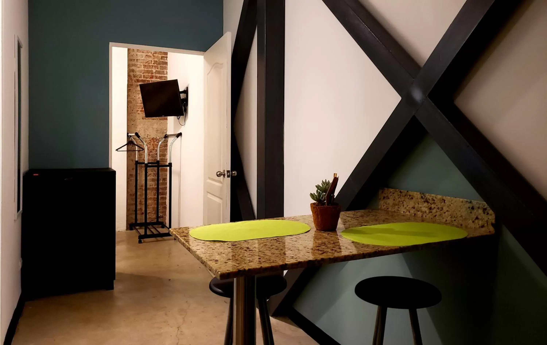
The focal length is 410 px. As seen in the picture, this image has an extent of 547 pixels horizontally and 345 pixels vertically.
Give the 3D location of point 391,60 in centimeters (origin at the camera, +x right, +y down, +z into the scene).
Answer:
(55, -52, 192)

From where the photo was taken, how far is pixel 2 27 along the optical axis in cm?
218

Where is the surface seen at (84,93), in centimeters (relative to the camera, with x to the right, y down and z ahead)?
(-167, -70, 365)

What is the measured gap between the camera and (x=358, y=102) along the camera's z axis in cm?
224

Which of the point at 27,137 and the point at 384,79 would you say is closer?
the point at 384,79

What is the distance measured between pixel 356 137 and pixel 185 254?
302 centimetres

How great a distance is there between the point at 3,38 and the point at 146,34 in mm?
1794

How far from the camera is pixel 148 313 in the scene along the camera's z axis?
3.00 metres

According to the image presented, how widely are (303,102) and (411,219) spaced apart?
126 centimetres

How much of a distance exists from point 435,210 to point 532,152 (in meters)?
0.45

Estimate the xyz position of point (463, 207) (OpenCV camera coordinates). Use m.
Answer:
(0.75, 0.14, 1.62)

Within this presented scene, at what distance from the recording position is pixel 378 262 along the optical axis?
2123mm

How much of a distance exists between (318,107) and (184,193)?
3.42 metres

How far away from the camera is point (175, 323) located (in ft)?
9.27

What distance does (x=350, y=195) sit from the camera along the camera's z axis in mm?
2168

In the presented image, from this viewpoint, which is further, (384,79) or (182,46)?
(182,46)

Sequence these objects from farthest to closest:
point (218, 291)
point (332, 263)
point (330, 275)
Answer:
point (330, 275)
point (218, 291)
point (332, 263)

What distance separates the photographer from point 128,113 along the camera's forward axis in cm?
591

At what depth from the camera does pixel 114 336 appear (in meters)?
2.63

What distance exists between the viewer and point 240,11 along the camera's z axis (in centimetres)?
373

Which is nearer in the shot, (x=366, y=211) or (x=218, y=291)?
(x=218, y=291)

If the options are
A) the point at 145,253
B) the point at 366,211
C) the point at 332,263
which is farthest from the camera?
the point at 145,253

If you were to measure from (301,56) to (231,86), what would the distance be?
50.1 inches
